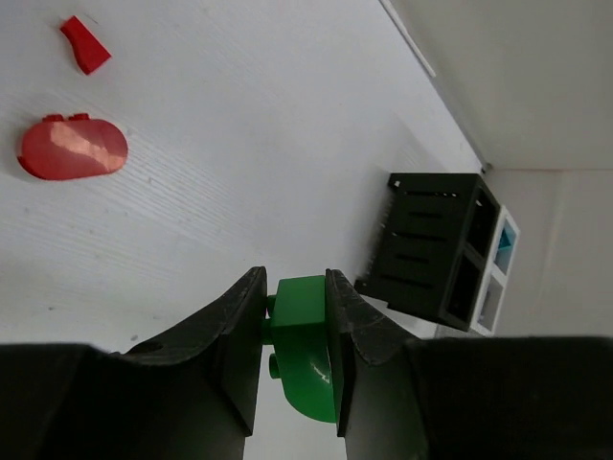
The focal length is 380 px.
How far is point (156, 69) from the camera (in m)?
0.310
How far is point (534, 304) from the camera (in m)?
0.720
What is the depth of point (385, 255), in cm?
51.8
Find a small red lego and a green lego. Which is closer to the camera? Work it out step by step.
Small red lego: at (84, 44), depth ≈ 26.0 cm
Green lego: at (305, 335), depth ≈ 12.9 cm
Comparison: 12.9 < 26.0
Closer: green lego
